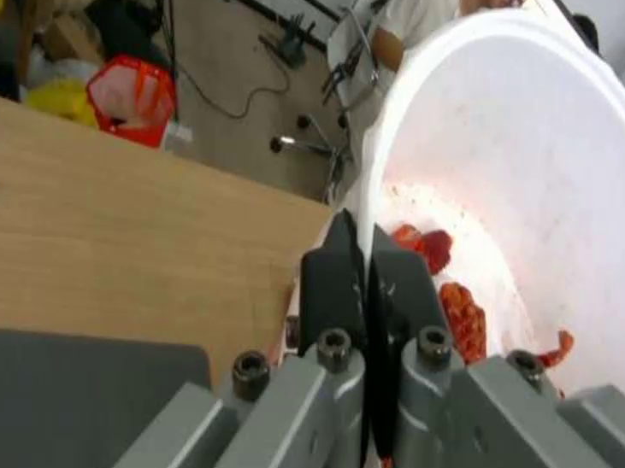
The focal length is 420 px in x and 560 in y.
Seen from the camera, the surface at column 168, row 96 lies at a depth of 1.50 metres.
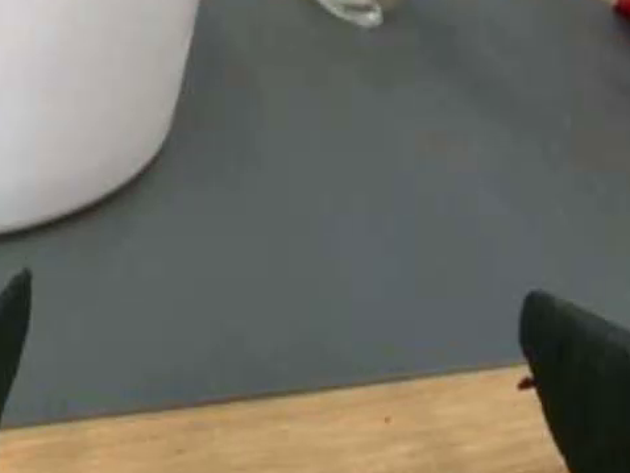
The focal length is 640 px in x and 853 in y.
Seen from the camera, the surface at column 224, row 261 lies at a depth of 0.21 metres.
